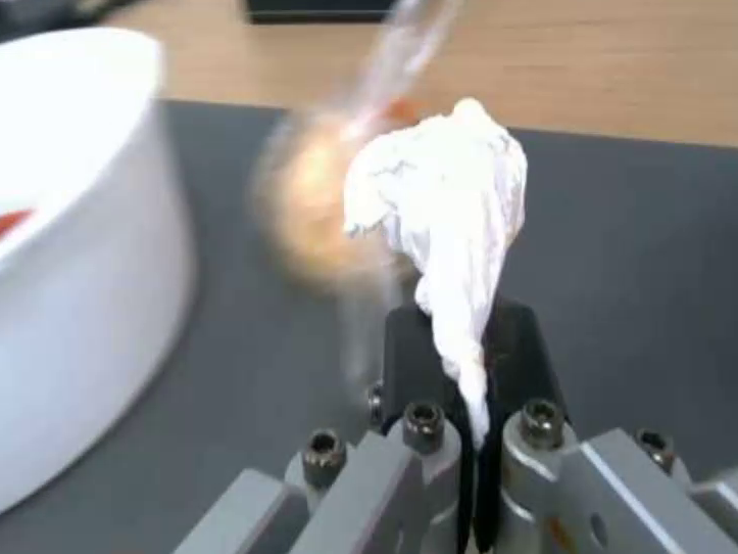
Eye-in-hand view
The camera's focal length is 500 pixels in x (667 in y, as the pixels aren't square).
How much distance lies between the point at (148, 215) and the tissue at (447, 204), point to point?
approx. 6.9 in
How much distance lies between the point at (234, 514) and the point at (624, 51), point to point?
approx. 16.1 in
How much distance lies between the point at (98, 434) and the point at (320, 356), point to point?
approx. 4.2 in
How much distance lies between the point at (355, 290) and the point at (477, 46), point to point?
approx. 10.2 in
